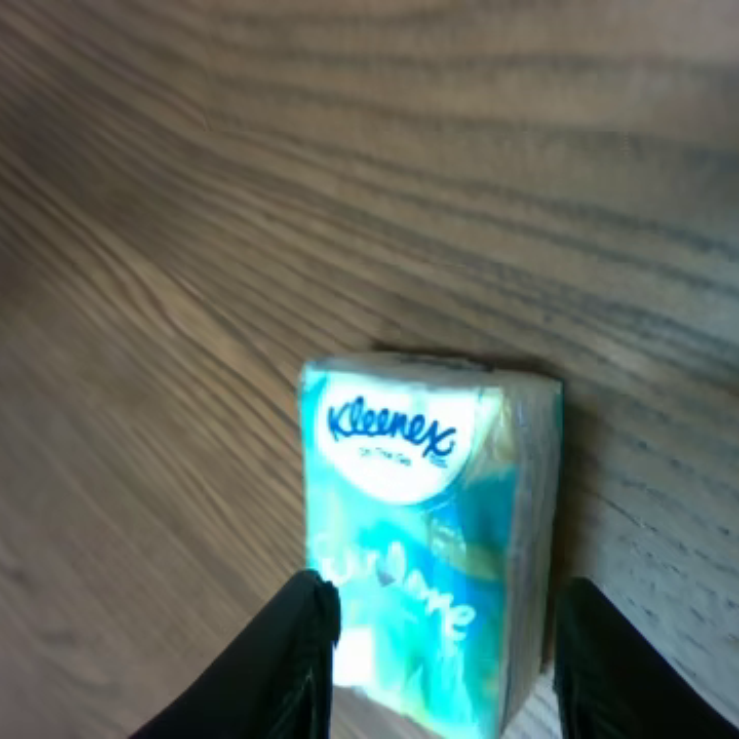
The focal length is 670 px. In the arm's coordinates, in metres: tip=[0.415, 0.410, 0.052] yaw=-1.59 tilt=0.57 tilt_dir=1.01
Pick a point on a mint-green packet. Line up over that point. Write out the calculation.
Mint-green packet: pixel (432, 432)
Spot straight below the gripper: (585, 497)
Gap right in the picture ≈ -0.020 m
Gap up in the picture ≈ 0.019 m
Picture right, in the arm's axes = (cos(yaw), sin(yaw)) = (cos(-1.59), sin(-1.59)) = (-0.019, -1.000)
Picture up, in the arm's axes = (-sin(yaw), cos(yaw)) = (1.000, -0.019)
Move = gap right · picture right + gap up · picture up = -0.020 · (-0.019, -1.000) + 0.019 · (1.000, -0.019) = (0.019, 0.020) m
New position = tip + move = (0.415, 0.410) + (0.019, 0.020) = (0.434, 0.430) m
Length of the move = √(0.019² + 0.020²) = 0.028 m
Lined up before moving (within 0.02 m)? 0.028 ≥ 0.02, so no
